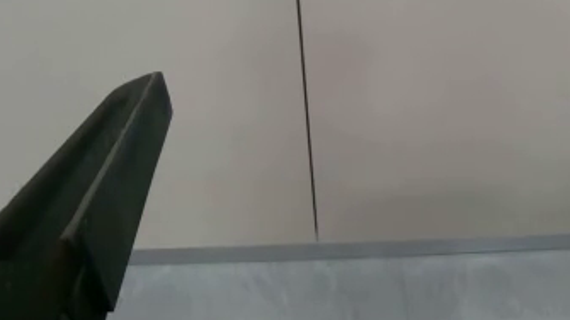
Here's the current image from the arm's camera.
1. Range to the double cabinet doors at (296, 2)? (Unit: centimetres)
49.0 centimetres.
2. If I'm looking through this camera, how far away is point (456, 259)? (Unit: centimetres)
81.1 centimetres.
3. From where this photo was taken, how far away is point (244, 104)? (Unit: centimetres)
57.6 centimetres.
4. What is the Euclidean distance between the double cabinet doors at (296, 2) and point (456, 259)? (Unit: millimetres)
494 millimetres.
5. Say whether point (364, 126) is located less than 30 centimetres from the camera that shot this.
Nope.
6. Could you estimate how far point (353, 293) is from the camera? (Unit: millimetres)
789 millimetres.
